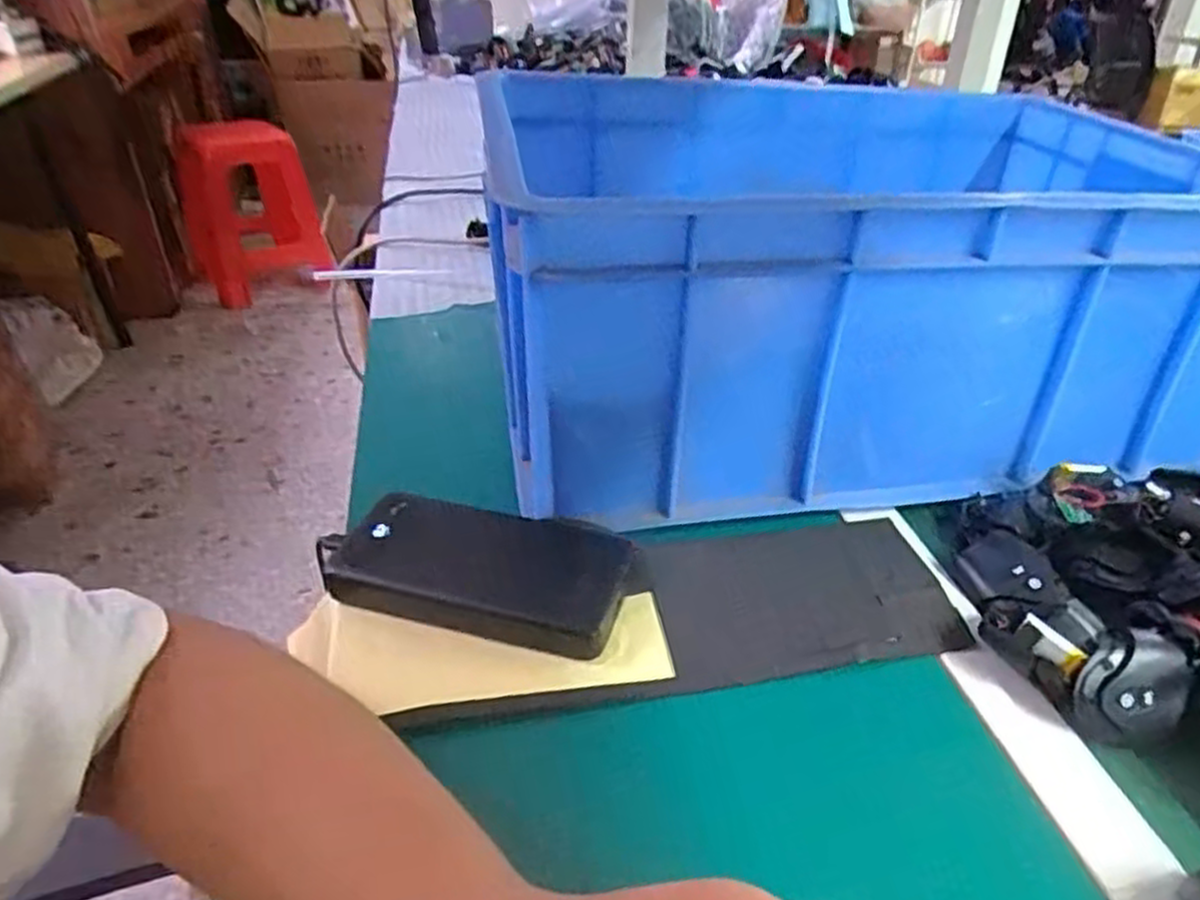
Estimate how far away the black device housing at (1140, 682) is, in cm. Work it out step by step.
Edge pixels: (1072, 689), (1194, 689)
Actual span ≈ 5.6 cm
Span in the image = 1194 - 1072 = 122 px
Focal length ≈ 780 px
Depth = focal length × actual span / span in the image = 780 × 5.6 / 122 = 35.8 cm
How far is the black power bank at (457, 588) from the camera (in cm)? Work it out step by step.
Edge pixels: (319, 539), (618, 610)
Actual span ≈ 16.4 cm
Span in the image = √((618 - 319)² + (610 - 539)²) = 307 px
Depth = focal length × actual span / span in the image = 780 × 16.4 / 307 = 41.7 cm
